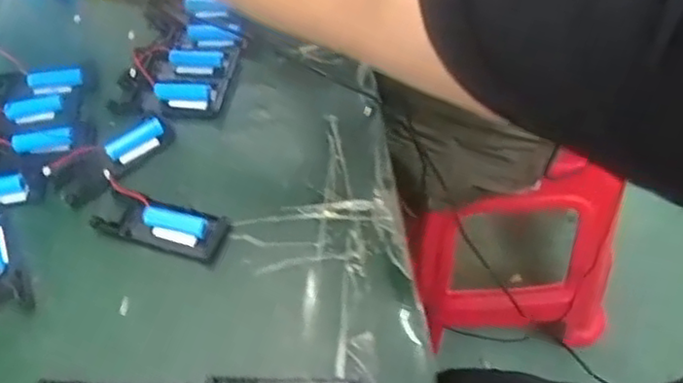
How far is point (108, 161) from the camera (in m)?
0.529
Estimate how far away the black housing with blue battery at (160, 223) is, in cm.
49.6
